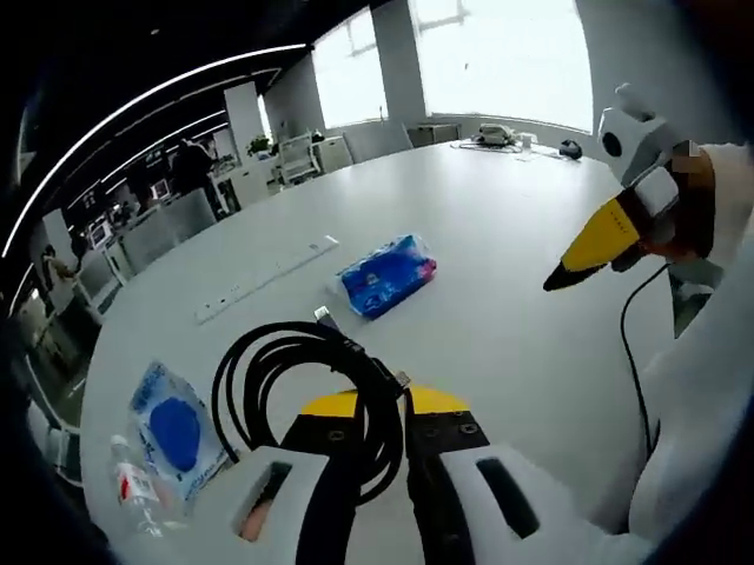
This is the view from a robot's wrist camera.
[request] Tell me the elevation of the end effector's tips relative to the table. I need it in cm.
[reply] 9.6cm
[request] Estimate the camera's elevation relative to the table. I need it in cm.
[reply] 21.0cm
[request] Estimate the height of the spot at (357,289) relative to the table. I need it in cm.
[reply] 1.5cm
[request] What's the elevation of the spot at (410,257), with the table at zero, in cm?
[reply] 1.6cm
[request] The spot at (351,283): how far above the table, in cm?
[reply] 2.6cm
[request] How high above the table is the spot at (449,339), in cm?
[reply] 0.0cm
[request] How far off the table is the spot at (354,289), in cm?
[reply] 1.8cm
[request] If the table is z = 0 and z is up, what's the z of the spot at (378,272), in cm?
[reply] 1.6cm
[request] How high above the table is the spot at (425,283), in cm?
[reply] 0.0cm
